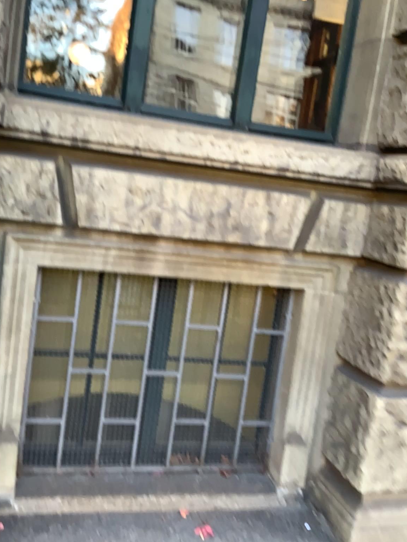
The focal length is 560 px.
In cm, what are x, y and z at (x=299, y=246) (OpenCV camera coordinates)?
(44, -11, 259)

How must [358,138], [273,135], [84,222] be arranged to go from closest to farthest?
[84,222], [273,135], [358,138]

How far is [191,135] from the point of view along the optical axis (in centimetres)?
232

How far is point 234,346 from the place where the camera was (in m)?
2.84

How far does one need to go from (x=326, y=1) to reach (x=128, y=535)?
4.07m

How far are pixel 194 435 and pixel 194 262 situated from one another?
93 centimetres

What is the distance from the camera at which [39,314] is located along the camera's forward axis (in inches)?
99.8

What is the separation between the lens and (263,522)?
2.70m

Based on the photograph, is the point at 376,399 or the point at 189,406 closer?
the point at 376,399

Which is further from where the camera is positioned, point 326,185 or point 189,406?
point 189,406

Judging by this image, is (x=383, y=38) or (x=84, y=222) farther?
(x=383, y=38)

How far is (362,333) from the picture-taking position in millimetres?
2654

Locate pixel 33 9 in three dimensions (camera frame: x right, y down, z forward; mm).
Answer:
(-709, -1094, 2292)

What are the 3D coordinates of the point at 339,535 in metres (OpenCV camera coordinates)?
(0.62, 1.22, 2.68)

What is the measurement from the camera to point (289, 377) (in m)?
2.83

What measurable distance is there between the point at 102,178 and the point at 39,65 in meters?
0.64

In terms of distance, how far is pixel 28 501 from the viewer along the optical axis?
2.49 m

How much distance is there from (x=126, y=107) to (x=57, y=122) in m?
0.48

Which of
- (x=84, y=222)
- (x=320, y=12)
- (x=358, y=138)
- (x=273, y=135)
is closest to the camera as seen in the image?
(x=84, y=222)

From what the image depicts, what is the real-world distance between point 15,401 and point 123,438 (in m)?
0.59

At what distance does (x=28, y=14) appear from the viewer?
226 cm

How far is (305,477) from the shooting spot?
9.61ft

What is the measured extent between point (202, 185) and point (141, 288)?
0.58 metres
